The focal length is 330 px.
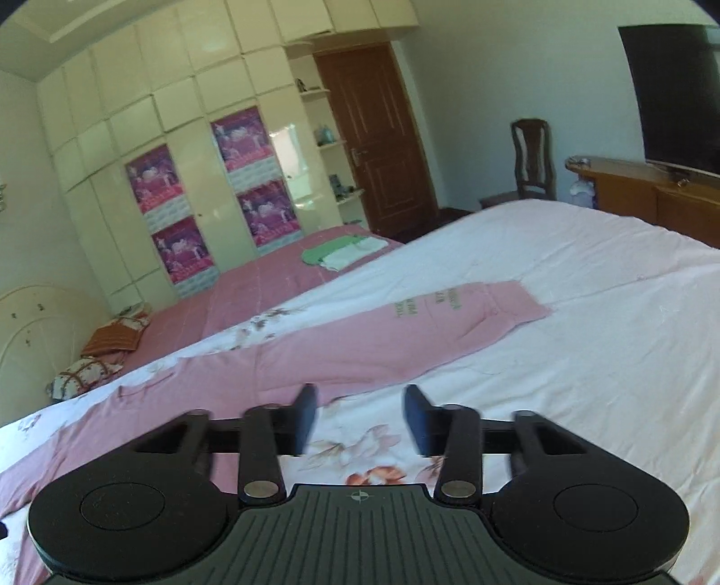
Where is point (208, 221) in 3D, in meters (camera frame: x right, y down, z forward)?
(-1.145, -0.684, 2.272)

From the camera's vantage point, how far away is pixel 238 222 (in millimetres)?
2364

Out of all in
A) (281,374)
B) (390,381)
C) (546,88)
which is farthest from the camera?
(546,88)

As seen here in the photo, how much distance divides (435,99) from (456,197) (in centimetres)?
103.3

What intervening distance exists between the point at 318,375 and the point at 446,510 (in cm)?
34.5

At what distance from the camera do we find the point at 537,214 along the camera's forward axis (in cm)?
58.3

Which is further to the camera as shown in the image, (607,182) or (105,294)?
(105,294)

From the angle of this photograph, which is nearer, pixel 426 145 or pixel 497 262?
pixel 497 262

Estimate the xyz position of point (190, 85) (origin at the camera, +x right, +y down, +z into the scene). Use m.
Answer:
(-1.254, -1.666, 1.821)

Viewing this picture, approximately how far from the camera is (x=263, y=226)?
2442 mm

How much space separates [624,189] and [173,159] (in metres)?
2.758

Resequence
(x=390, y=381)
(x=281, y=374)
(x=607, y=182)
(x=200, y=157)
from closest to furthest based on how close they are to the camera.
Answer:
(x=390, y=381), (x=281, y=374), (x=607, y=182), (x=200, y=157)

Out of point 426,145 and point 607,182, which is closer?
point 607,182

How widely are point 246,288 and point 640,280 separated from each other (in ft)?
5.195

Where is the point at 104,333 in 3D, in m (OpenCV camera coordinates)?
(-1.484, 0.120, 1.533)

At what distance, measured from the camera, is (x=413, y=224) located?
3325 millimetres

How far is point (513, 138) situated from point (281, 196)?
1801mm

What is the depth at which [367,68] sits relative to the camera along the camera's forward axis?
2.629 metres

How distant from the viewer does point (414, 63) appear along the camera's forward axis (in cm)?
262.4

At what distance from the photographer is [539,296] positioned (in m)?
0.378

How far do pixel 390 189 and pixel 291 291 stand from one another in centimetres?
219.4

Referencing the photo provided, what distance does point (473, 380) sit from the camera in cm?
30.7

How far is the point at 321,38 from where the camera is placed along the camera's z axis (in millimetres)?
2122
